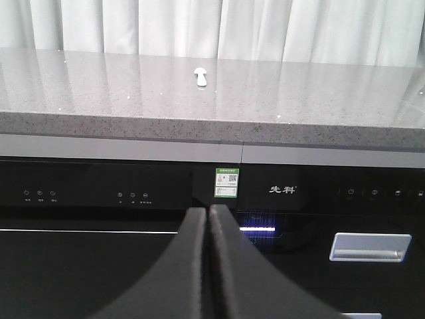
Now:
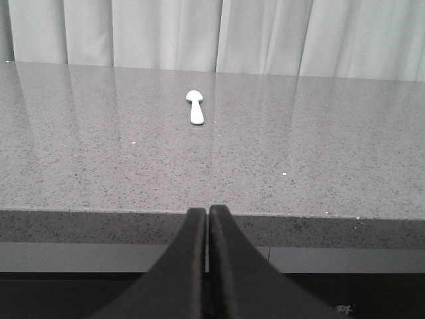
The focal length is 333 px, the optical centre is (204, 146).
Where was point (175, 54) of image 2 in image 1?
[186, 45]
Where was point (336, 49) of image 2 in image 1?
[310, 41]
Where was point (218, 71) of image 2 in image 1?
[219, 58]
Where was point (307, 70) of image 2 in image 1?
[289, 57]
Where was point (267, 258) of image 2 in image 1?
[240, 150]
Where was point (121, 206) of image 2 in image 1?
[159, 116]
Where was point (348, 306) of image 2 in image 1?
[292, 187]
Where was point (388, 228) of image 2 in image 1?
[307, 130]
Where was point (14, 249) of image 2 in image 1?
[100, 141]
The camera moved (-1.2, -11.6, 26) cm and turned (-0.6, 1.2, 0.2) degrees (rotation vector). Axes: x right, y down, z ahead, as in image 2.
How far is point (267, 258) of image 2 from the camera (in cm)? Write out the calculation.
Match in image 1: (240, 150)
Lens distortion: small
Without the rotation = (240, 150) rotated by (0.6, -1.2, -0.2) degrees = (233, 146)
Shift in y = 146 - 258 = -112 px
Pixels from centre = 146 - 146 = 0 px
Depth = (focal length · move down - pixels from centre · move ahead) / shift = (333 · (-11.6) - 0 · 26) / (-112) = (-3862.8 - 0) / (-112) = -3862.8 / (-112) = 34.5 cm
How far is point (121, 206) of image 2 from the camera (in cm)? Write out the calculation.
Match in image 1: (159, 116)
Lens distortion: small
Without the rotation = (159, 116) rotated by (0.6, -1.2, -0.2) degrees = (152, 113)
Shift in y = 113 - 206 = -93 px
Pixels from centre = 113 - 146 = -33 px
Depth = (focal length · move down - pixels from centre · move ahead) / shift = (333 · (-11.6) - (-33) · 26) / (-93) = (-3862.8 - (-858)) / (-93) = -3004.8 / (-93) = 32.3 cm
